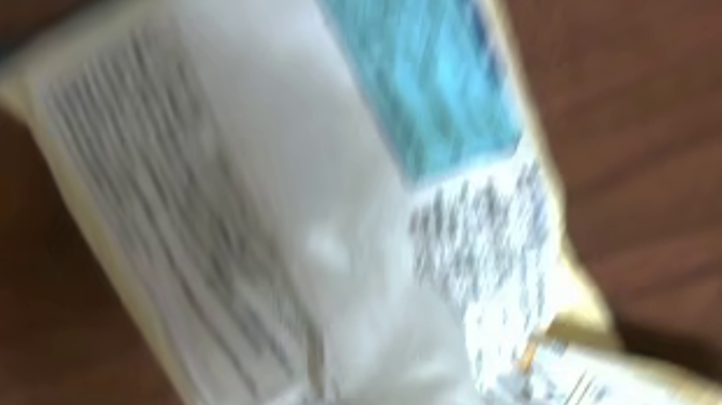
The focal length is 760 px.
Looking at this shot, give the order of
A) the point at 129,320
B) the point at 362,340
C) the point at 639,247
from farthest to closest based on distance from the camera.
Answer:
the point at 639,247, the point at 129,320, the point at 362,340

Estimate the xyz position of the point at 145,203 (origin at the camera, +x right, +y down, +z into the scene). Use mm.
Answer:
(-39, 0, 142)

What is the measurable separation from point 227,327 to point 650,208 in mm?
137

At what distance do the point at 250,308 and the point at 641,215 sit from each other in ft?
0.429

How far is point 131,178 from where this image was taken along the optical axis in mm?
143

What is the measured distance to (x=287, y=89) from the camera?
0.137 m

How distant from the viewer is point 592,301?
0.674 feet

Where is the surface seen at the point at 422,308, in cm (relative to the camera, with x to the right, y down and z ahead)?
(1.2, 1.9, 13.7)

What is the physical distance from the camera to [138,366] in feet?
0.627

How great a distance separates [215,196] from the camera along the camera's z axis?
139 mm

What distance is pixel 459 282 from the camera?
5.45 inches

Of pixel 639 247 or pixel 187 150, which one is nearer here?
pixel 187 150

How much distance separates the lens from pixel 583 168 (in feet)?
0.715

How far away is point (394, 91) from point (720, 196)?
0.135m

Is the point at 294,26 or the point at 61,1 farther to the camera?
the point at 61,1

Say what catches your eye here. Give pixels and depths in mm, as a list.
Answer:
- bag (350, 238): 135 mm

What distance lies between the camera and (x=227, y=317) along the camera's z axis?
13.7 cm
